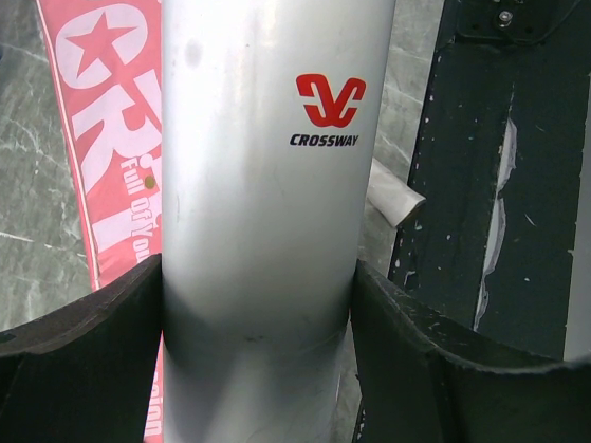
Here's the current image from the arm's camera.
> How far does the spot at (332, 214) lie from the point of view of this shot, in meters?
About 0.109 meters.
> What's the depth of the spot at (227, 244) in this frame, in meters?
About 0.105 meters.
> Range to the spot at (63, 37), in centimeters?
About 40.2 centimeters.
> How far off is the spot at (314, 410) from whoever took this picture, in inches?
About 5.2 inches.
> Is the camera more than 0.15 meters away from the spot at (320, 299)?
No.
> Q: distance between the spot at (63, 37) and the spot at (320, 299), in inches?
About 16.8 inches.
